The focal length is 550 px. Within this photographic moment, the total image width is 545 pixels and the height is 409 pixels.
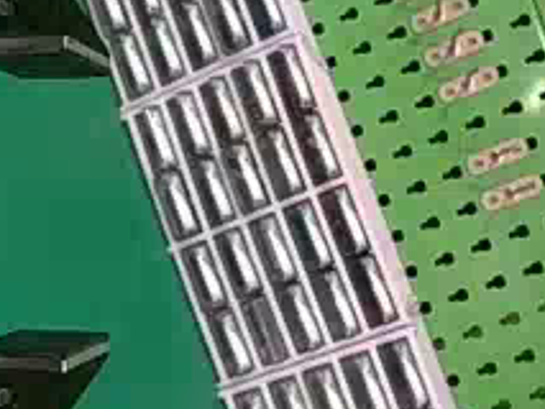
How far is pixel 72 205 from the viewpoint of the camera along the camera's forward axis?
52.6 centimetres

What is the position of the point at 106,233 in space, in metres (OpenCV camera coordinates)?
(-0.155, 0.028, 0.550)

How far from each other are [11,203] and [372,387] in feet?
1.222

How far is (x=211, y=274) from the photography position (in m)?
0.615

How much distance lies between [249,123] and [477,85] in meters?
0.301

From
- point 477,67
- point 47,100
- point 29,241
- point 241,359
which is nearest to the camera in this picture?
point 29,241

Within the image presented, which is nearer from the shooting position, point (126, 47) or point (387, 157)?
point (126, 47)

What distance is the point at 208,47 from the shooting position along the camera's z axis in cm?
62.5

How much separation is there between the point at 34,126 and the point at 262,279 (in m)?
0.262

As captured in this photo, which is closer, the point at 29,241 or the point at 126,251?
the point at 29,241

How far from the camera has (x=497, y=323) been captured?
0.668 metres

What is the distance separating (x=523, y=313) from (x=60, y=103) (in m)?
0.576

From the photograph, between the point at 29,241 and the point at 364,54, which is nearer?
the point at 29,241

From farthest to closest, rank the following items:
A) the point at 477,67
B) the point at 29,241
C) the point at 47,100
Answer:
the point at 477,67, the point at 47,100, the point at 29,241

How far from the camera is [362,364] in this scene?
0.564 metres

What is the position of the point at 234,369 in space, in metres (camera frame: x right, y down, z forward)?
(-0.039, 0.178, 0.606)

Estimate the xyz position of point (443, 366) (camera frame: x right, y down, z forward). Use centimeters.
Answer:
(22.0, 20.9, 68.7)

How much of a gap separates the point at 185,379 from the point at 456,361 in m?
0.342

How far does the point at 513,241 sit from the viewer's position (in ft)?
2.177

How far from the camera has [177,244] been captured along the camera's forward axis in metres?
0.626

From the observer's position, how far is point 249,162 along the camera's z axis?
0.604 metres

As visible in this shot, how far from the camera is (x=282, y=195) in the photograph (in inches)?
23.37

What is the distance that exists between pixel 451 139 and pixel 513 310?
0.232 meters
